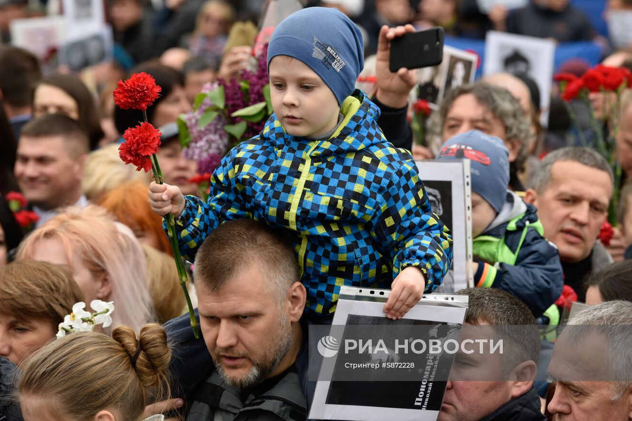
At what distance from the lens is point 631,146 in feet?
38.6

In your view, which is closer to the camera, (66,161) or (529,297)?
(529,297)

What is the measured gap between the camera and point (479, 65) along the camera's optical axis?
2016 centimetres

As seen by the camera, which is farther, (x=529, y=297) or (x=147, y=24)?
(x=147, y=24)

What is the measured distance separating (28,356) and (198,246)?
3.17ft

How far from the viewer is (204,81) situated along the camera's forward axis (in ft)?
54.9

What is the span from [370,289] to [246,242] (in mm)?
645

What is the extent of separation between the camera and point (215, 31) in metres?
22.1

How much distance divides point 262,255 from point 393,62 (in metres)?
1.87

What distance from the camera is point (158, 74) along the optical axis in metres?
14.3

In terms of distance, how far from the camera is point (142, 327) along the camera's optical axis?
6436mm

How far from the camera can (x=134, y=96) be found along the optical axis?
592 cm

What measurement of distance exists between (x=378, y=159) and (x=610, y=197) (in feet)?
13.4

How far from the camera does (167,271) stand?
9.36m

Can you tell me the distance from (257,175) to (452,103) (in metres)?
3.98

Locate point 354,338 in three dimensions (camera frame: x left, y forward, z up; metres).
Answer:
(-0.13, 5.90, -0.44)

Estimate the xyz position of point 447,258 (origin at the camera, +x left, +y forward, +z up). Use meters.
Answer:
(-0.46, 6.07, -0.17)

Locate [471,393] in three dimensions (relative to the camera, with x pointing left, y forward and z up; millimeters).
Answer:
(-567, 6285, -666)

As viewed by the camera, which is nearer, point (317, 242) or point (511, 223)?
point (317, 242)

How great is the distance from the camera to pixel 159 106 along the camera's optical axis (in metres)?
13.8

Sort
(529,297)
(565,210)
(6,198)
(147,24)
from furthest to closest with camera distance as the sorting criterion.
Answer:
(147,24) > (6,198) > (565,210) > (529,297)

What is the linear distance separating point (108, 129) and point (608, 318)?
11527 millimetres

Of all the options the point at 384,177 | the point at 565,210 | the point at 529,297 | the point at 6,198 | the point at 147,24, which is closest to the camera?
the point at 384,177
